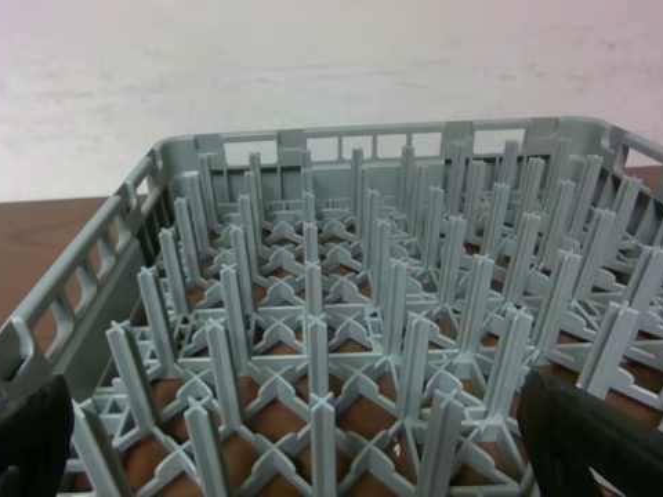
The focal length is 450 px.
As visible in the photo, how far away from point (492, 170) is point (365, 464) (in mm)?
357

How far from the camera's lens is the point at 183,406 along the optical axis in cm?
28.2

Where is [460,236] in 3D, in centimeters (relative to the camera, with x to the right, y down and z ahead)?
(9.6, -0.9, 34.7)

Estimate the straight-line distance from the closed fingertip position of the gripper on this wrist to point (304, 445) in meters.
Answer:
0.187

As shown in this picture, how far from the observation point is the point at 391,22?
52.4 centimetres

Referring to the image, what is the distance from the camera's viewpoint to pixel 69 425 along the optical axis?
0.091m

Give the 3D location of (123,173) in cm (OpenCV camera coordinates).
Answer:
(-28.0, -10.1, 58.0)

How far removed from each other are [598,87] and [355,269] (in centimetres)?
40.9

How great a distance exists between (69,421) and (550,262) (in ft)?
1.371

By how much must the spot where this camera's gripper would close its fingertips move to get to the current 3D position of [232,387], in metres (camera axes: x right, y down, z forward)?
(-0.049, 0.046, 0.161)

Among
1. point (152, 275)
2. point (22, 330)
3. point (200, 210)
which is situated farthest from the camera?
point (200, 210)

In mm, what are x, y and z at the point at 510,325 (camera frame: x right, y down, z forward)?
(93, 40, 243)

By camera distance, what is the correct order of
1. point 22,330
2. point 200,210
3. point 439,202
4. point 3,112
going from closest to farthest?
point 22,330 → point 439,202 → point 200,210 → point 3,112

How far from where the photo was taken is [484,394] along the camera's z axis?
0.299m

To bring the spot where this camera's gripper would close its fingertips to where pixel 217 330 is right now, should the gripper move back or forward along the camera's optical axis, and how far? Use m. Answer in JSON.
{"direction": "forward", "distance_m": 0.139}

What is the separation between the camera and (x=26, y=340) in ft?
0.745

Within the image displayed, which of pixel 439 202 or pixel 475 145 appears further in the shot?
pixel 475 145

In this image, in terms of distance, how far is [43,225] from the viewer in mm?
527

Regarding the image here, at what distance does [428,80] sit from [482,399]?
15.83 inches

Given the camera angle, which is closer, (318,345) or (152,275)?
(318,345)

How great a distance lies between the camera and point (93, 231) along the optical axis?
0.307m

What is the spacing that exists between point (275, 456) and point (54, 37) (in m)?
0.529

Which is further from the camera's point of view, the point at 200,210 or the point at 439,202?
the point at 200,210

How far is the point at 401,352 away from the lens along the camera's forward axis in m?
0.322

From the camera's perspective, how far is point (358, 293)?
0.378 metres

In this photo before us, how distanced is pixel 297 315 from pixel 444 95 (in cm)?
35.9

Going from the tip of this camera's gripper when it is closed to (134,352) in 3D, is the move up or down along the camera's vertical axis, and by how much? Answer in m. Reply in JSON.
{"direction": "down", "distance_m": 0.023}
